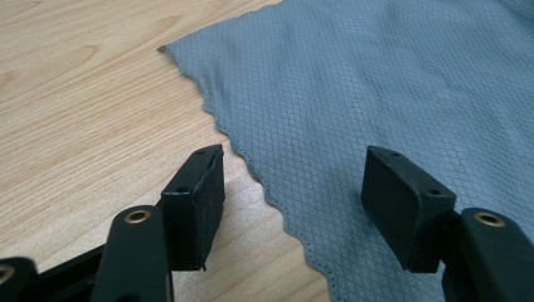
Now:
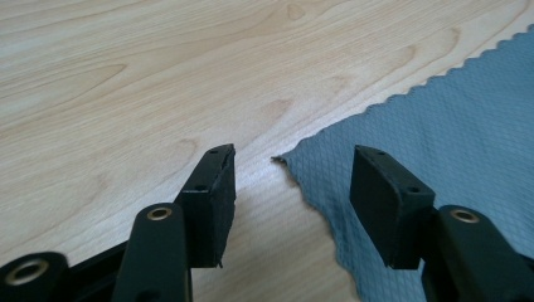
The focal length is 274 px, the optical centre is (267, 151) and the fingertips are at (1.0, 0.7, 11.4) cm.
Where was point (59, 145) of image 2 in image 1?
out of view
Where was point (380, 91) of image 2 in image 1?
[256, 4]
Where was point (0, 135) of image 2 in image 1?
out of view
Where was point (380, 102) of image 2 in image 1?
[254, 10]
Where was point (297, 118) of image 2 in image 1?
[185, 26]
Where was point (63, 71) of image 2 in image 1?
out of view
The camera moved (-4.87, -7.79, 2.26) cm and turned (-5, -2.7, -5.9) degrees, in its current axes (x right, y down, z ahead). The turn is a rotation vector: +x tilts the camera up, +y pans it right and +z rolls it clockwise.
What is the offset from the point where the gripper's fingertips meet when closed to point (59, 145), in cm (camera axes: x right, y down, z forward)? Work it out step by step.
Same point in image 1: out of view, so can't triangulate
Depth ≈ 12.8 cm
Right of the camera = (x - centre x) * depth / focal length = (59 - 267) * 12.8 / 274 = -9.7 cm
Down from the camera = (y - centre y) * depth / focal length = (145 - 151) * 12.8 / 274 = -0.3 cm
From the fingertips = (right, down, depth) - fingertips = (-9.7, -0.3, 12.8) - (1.0, 0.7, 11.4) = (-10.7, -1.0, 1.4) cm
Between the fingers? no
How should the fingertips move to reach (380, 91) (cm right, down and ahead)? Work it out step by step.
Same point in image 1: (256, 4)
Lens distortion: small
Corrected for the turn = (256, 4) rotated by (5, 2.7, 5.9) degrees = (286, -28)
Shift in y = -28 - 91 = -119 px
Pixels from centre = -28 - 151 = -179 px
Depth = (focal length * move down - pixels from centre * move ahead) / shift = (274 * (-7.79) - (-179) * 2.26) / (-119) = (-2134.46 - (-404.54)) / (-119) = -1729.92 / (-119) = 14.5 cm
Right of the camera = (x - centre x) * depth / focal length = (380 - 267) * 14.5 / 274 = 6.0 cm
Down from the camera = (y - centre y) * depth / focal length = (91 - 151) * 14.5 / 274 = -3.2 cm
From the fingertips = (right, down, depth) - fingertips = (6.0, -3.2, 14.5) - (1.0, 0.7, 11.4) = (5.0, -3.9, 3.1) cm
Between the fingers? no
